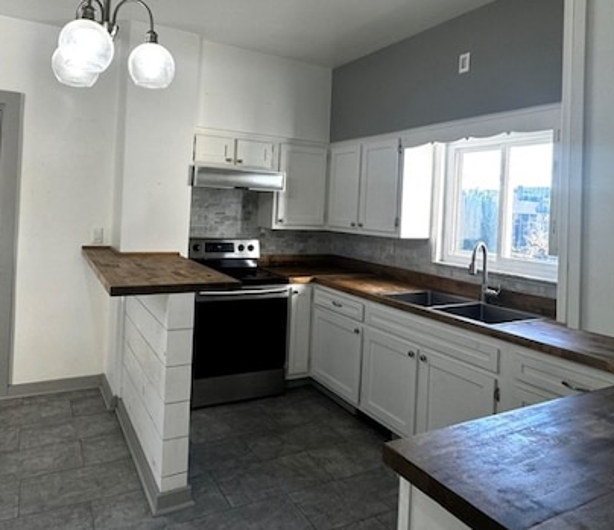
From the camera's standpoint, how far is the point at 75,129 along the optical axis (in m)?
3.49

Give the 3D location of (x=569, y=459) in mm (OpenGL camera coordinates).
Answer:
(529, -384, -987)

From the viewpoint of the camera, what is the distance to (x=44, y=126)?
341 cm

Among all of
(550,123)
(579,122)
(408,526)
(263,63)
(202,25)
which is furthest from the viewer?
(263,63)

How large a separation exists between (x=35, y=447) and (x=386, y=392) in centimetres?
202

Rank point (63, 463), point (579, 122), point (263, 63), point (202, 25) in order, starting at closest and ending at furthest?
point (579, 122) → point (63, 463) → point (202, 25) → point (263, 63)

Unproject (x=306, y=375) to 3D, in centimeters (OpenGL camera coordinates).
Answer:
(0, -84, -384)

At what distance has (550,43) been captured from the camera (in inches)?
89.5

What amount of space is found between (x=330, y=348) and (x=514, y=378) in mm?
1607

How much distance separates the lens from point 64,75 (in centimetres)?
177

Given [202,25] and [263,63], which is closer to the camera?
[202,25]

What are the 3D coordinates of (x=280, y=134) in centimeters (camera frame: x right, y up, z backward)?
(-22, 112, -395)

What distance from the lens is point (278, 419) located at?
3.30 meters

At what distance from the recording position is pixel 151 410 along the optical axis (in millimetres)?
2487

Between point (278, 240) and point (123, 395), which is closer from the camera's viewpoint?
point (123, 395)

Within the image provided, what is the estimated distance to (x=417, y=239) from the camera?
3.42m

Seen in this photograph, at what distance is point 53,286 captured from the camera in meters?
3.59

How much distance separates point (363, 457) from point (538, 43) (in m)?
2.47

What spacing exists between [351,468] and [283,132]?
258cm

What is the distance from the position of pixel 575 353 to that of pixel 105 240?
3.21 m

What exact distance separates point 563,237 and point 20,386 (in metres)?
3.79

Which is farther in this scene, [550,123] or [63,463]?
[63,463]

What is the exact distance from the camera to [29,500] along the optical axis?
243cm
